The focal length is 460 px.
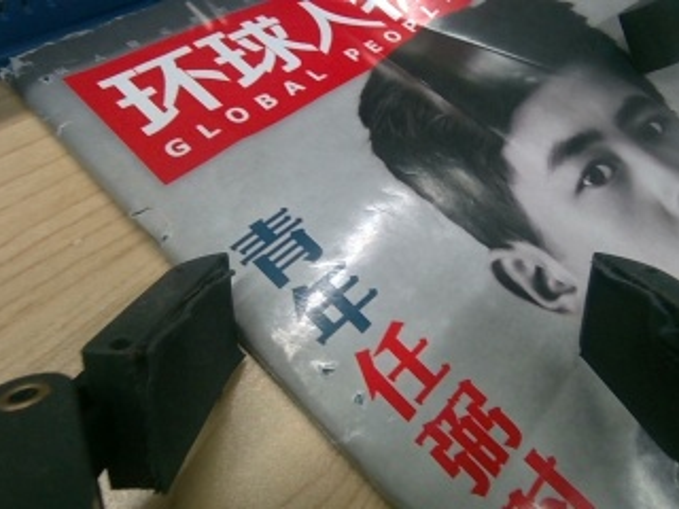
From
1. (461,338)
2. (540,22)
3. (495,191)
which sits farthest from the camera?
(540,22)

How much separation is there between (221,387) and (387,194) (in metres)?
0.064

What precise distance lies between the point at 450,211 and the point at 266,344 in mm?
59

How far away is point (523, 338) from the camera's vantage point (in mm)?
106

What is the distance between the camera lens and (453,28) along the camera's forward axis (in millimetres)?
164

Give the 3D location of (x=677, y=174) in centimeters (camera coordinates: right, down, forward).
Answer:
(10.6, -2.5, 13.8)

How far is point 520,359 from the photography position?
103 mm

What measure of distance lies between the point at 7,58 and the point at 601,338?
0.169 meters

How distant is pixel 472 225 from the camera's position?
12.0 cm

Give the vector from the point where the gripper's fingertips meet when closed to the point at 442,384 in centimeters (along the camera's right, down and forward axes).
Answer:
(0.7, 2.2, -1.4)

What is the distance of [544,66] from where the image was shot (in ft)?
0.518

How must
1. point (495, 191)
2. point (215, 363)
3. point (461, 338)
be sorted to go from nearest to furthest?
point (215, 363), point (461, 338), point (495, 191)

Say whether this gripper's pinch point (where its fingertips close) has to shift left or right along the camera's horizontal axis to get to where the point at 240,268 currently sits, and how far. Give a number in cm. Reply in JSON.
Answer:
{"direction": "left", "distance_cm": 3.8}

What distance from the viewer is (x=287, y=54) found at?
0.481 ft

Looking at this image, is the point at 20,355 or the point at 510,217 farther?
the point at 510,217

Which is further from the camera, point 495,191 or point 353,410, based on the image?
point 495,191

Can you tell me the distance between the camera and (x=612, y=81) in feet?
0.518

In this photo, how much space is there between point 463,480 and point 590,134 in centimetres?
11.4

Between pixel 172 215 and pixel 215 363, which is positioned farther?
pixel 172 215

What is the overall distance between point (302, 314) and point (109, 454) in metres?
0.048

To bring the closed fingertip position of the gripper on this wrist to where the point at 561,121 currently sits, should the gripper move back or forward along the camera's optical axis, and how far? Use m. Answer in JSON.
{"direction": "forward", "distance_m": 0.033}

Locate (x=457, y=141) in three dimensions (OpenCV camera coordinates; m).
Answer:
(0.035, -0.034, 0.135)

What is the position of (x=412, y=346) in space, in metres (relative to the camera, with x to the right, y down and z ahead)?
(0.016, 0.021, 0.102)

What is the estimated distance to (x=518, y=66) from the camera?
0.156 meters

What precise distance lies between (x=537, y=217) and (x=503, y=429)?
0.059m

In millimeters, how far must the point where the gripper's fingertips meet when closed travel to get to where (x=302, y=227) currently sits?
28

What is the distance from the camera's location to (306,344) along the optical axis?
0.099 metres
